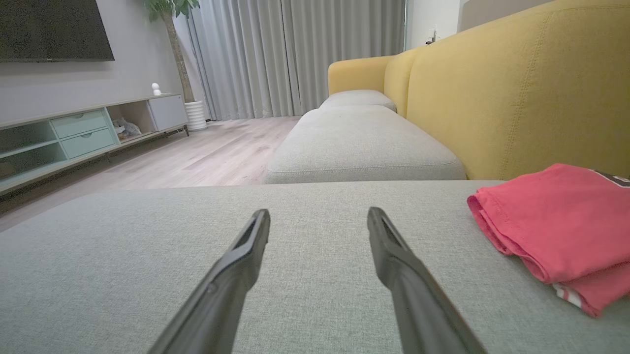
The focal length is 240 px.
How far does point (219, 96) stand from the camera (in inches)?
147.25

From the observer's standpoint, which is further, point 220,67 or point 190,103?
point 220,67

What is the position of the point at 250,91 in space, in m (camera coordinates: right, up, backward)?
(-0.986, 1.590, -3.644)

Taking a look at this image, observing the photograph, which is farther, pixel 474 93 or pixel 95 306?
pixel 474 93

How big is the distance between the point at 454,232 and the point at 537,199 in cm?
8.9

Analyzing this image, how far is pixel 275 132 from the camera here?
2.726 m

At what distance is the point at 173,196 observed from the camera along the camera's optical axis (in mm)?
453

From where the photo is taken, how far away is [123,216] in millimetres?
392

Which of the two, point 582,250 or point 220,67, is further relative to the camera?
point 220,67

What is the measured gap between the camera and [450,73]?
31.40 inches

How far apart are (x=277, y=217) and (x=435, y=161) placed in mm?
480

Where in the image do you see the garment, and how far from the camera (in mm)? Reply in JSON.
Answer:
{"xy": [556, 225], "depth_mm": 225}

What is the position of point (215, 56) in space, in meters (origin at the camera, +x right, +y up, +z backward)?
(-1.466, 2.051, -3.498)

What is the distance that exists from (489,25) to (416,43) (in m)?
2.242

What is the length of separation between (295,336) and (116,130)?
2747mm

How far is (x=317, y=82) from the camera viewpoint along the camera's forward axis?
11.331ft

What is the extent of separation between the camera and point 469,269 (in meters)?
0.231

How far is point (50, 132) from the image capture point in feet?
5.122
